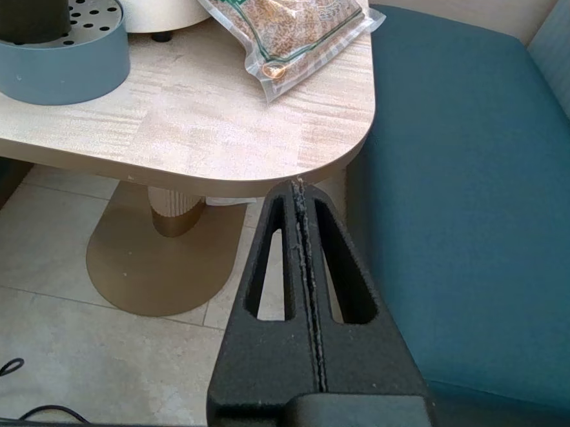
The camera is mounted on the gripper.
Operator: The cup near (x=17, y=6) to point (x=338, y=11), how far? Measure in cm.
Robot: 28.7 cm
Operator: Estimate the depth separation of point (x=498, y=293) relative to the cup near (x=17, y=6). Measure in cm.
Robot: 37.8 cm
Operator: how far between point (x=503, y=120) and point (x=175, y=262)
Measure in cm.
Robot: 83.3 cm
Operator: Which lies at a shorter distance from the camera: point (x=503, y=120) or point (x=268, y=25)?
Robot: point (x=268, y=25)
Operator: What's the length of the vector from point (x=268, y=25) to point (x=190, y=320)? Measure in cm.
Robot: 72.1 cm
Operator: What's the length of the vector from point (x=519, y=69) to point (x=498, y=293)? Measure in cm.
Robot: 73.8 cm
